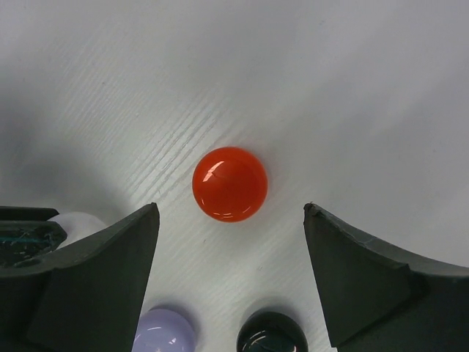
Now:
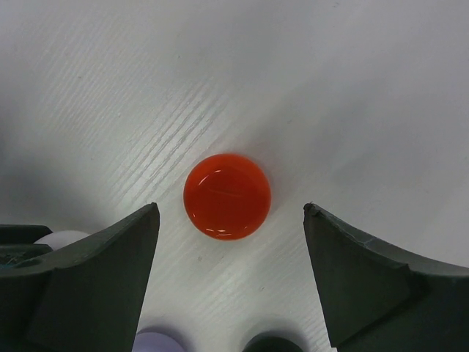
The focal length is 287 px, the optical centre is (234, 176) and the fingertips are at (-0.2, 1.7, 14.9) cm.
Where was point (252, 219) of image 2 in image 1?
[253, 204]
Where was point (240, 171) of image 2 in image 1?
[241, 162]
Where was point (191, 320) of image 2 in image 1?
[197, 297]
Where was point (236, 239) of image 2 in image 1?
[238, 221]
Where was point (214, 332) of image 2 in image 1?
[218, 308]
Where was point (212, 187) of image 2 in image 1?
[217, 176]
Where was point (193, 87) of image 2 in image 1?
[201, 91]
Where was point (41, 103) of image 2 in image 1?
[69, 105]
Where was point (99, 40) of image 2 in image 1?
[121, 51]
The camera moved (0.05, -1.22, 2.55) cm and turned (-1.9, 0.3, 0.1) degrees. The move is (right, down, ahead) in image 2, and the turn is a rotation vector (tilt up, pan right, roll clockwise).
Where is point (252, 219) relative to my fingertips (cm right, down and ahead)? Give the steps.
In image 1: (253, 204)
Lens distortion: small
With the camera's turn undone = (253, 204) rotated by (1.9, -0.3, -0.1) degrees = (251, 194)
Disparity in y = 194 - 219 = -25 px
Pixels from centre = 194 - 176 = 18 px
Depth = (focal length · move down - pixels from centre · move ahead) / disparity = (287 · (-1.22) - 18 · 2.55) / (-25) = (-350.14 - 45.9) / (-25) = -396.04 / (-25) = 15.8 cm
Right of the camera = (x - centre x) · depth / focal length = (252 - 234) · 15.8 / 287 = 1.0 cm
Down from the camera = (y - centre y) · depth / focal length = (219 - 176) · 15.8 / 287 = 2.4 cm
From the fingertips = (right, down, depth) - fingertips = (1.0, 2.4, 15.8) - (-0.2, 1.7, 14.9) = (1.2, 0.7, 0.9) cm
Would the fingertips close on that exact spot? maybe
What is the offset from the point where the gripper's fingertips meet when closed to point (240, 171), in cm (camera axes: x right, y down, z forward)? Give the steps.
In image 1: (241, 162)
Lens distortion: small
With the camera's turn undone = (241, 162) rotated by (1.9, -0.3, -0.1) degrees = (239, 152)
Disparity in y = 152 - 171 = -19 px
Pixels from centre = 152 - 176 = -24 px
Depth = (focal length · move down - pixels from centre · move ahead) / disparity = (287 · (-1.22) - (-24) · 2.55) / (-19) = (-350.14 - (-61.2)) / (-19) = -288.94 / (-19) = 15.2 cm
Right of the camera = (x - centre x) · depth / focal length = (240 - 234) · 15.2 / 287 = 0.3 cm
Down from the camera = (y - centre y) · depth / focal length = (171 - 176) · 15.2 / 287 = -0.3 cm
From the fingertips = (right, down, depth) - fingertips = (0.3, -0.3, 15.2) - (-0.2, 1.7, 14.9) = (0.5, -2.0, 0.3) cm
Would the fingertips close on that exact spot? no
